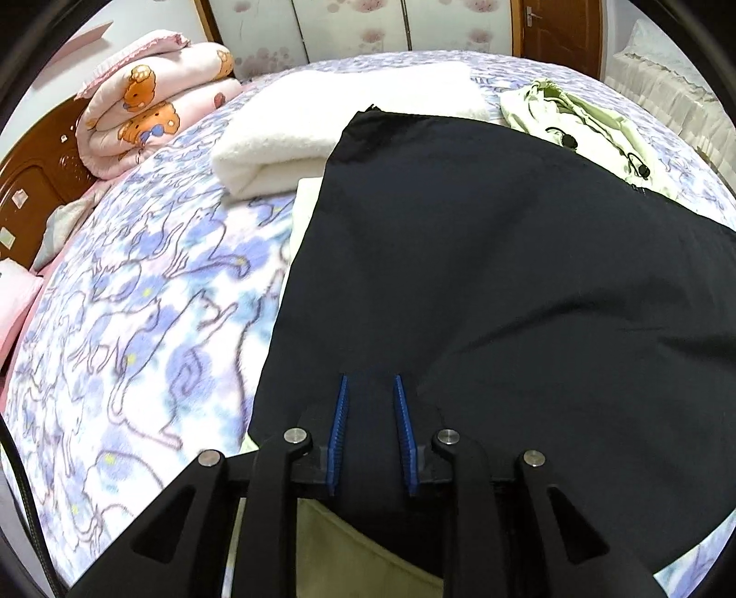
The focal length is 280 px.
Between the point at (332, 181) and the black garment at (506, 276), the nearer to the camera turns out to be the black garment at (506, 276).
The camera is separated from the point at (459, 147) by 17 cm.
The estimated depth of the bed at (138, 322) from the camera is 18 cm.
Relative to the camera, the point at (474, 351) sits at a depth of 12 cm.
